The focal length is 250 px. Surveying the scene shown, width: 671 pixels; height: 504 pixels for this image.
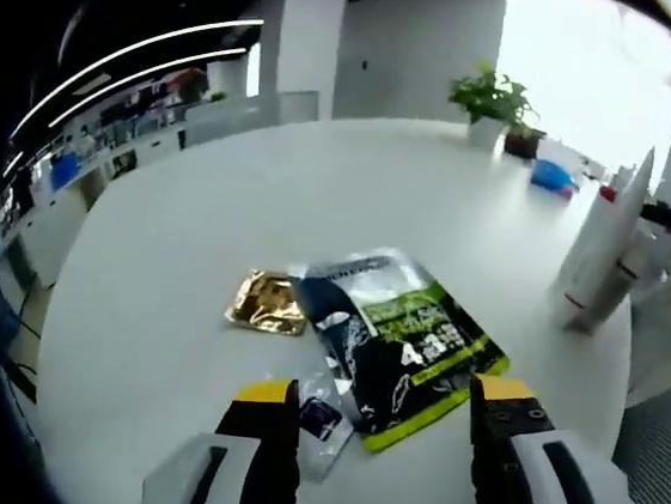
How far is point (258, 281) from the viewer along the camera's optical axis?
0.702 ft

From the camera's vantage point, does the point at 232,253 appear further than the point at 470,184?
No

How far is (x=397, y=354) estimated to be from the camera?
0.15 m

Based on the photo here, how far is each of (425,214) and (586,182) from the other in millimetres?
1168

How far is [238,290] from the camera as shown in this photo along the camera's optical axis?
20.7cm

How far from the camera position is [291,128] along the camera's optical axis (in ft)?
2.76

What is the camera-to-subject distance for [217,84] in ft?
12.11

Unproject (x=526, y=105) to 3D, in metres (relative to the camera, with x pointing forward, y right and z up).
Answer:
(0.655, 0.705, 0.601)

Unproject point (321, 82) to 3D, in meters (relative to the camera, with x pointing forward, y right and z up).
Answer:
(2.261, -0.226, 1.800)

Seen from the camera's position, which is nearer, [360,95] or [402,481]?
[402,481]

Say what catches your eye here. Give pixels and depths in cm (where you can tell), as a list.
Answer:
- green sachet (401, 342): 15.9 cm
- white table (147, 277)

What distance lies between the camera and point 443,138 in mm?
809

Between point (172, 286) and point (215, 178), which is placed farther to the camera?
point (215, 178)

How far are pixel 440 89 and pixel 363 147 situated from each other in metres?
2.21

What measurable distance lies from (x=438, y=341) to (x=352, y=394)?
71 millimetres

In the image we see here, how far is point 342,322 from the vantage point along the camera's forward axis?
175mm

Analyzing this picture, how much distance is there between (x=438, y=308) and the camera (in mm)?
182

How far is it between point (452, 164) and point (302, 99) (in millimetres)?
1554
